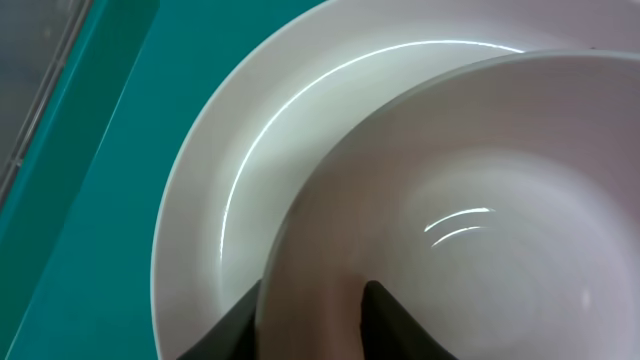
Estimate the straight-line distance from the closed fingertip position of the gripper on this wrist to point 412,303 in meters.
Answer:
0.045

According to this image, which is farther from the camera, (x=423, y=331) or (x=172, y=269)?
(x=172, y=269)

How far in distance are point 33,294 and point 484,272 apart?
0.188 m

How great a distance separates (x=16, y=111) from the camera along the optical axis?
0.150 meters

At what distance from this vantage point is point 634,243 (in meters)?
0.107

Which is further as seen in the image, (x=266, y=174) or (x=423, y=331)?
(x=266, y=174)

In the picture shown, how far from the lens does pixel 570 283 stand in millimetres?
114

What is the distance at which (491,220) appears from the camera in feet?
0.391

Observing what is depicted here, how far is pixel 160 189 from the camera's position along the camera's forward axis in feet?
0.447

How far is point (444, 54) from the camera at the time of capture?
11.5cm

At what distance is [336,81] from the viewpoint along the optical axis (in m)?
0.121

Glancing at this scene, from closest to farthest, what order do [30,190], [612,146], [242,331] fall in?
[242,331], [612,146], [30,190]

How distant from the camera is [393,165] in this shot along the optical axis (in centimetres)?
11.6

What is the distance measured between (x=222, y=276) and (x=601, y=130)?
13.6 centimetres

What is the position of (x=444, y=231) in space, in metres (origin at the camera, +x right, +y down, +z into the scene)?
(0.048, 0.020, 0.122)

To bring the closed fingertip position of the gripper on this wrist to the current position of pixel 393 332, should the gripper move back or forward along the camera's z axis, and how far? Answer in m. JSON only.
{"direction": "back", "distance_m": 0.031}

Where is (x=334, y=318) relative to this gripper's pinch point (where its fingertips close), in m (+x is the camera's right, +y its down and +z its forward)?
(0.006, 0.013, 0.016)

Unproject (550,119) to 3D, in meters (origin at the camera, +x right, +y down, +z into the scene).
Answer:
(0.075, -0.019, 0.103)

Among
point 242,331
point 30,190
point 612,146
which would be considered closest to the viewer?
point 242,331

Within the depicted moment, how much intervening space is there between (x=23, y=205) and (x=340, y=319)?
0.445 ft

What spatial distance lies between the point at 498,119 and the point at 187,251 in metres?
0.115

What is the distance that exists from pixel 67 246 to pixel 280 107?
112 millimetres

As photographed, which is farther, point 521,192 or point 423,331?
point 521,192

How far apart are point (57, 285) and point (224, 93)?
114mm

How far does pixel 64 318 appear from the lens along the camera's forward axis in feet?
0.452

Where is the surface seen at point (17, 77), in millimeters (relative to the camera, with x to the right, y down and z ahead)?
(-141, -47, 151)

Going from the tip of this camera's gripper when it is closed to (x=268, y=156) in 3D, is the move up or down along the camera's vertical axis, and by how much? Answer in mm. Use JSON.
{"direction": "up", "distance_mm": 43}
